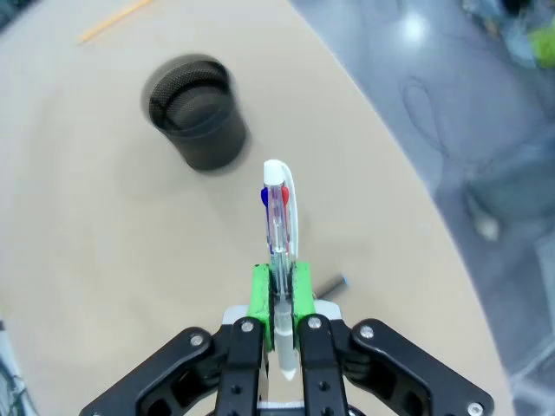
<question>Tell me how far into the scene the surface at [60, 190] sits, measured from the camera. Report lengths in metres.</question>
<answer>0.342 metres.</answer>
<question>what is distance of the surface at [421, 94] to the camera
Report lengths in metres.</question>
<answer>1.283 metres.</answer>
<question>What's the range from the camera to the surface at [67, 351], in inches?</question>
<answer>12.0 inches.</answer>
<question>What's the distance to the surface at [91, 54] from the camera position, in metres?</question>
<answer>0.377 metres.</answer>
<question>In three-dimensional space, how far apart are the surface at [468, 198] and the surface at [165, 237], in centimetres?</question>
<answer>128.8 centimetres.</answer>
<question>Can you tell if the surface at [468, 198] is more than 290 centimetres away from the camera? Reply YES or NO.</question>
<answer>NO.</answer>
